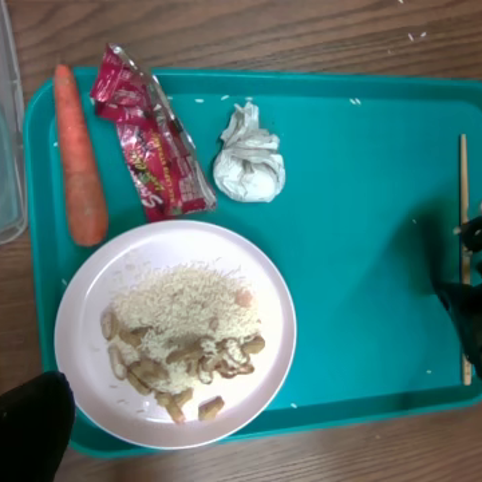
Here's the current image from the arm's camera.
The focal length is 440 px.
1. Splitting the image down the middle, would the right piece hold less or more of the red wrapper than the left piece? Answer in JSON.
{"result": "less"}
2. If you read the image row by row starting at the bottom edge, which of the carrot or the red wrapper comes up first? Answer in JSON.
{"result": "the carrot"}
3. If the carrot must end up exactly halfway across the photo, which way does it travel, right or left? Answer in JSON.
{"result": "right"}
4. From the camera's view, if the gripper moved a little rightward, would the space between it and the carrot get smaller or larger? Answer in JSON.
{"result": "larger"}
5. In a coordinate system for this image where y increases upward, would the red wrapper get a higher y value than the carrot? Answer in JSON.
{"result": "yes"}
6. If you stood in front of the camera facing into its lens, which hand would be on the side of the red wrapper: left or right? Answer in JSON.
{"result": "right"}
